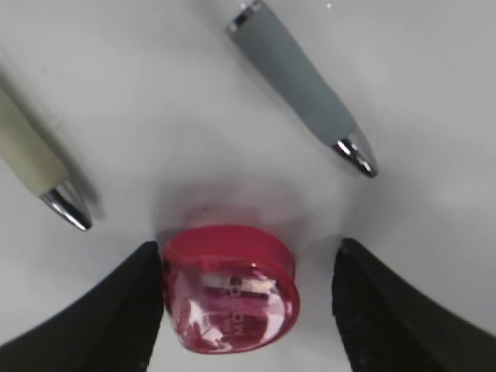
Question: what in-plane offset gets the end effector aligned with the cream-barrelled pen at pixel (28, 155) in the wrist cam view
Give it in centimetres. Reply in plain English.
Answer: Depth aside, aligning with the cream-barrelled pen at pixel (28, 155) needs a move of 5.9 cm to the left and 3.4 cm up.

